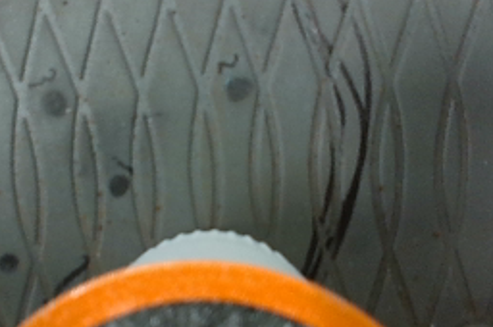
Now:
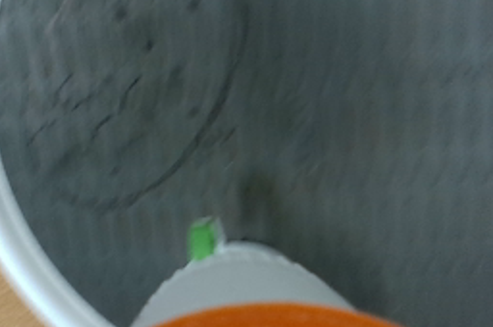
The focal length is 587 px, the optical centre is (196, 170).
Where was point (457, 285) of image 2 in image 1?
out of view
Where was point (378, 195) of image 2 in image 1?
out of view
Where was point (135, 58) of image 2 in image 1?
[78, 220]
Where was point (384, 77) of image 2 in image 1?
out of view
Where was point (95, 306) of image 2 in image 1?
out of view
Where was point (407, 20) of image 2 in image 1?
out of view
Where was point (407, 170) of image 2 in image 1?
out of view
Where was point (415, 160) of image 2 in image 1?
out of view
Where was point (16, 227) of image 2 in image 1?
out of view
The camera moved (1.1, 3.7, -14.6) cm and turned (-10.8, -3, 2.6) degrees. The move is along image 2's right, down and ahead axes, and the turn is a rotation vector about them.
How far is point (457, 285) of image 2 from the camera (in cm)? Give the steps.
Match in image 1: out of view, so can't triangulate
Estimated depth ~ 26.3 cm
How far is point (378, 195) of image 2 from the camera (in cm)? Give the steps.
Match in image 1: out of view, so can't triangulate
Estimated depth ~ 25.5 cm
